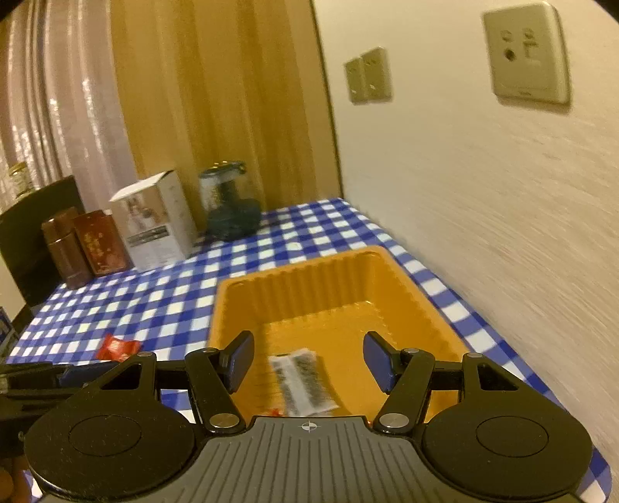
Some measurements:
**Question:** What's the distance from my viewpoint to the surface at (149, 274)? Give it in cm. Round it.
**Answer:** 57

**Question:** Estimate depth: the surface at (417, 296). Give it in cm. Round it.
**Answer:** 27

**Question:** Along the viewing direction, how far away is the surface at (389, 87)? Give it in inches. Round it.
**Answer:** 14

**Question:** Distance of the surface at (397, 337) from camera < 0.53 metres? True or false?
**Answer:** true

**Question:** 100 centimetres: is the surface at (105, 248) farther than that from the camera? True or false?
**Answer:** false

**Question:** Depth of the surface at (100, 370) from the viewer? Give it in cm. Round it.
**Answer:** 17

